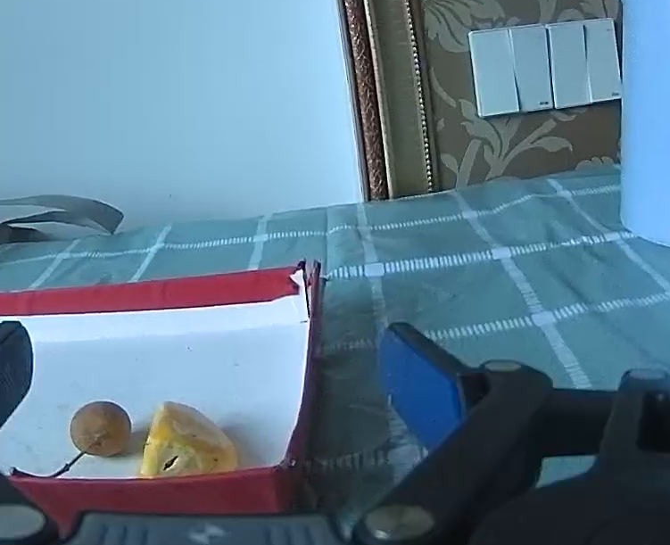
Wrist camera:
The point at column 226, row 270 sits 50.3cm from the camera.
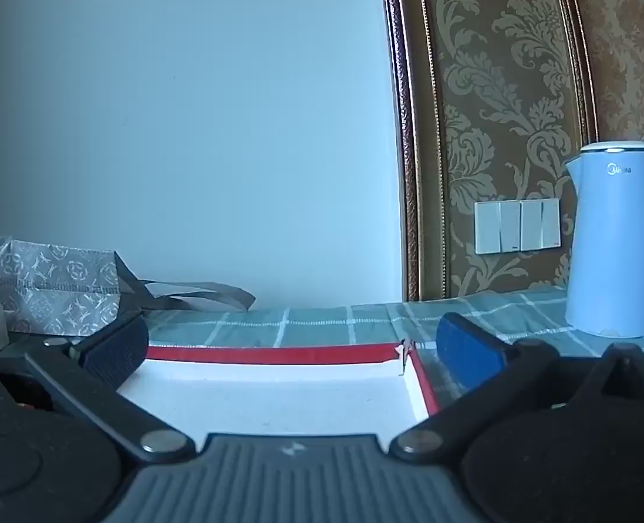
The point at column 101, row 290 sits 53.5cm from the camera.
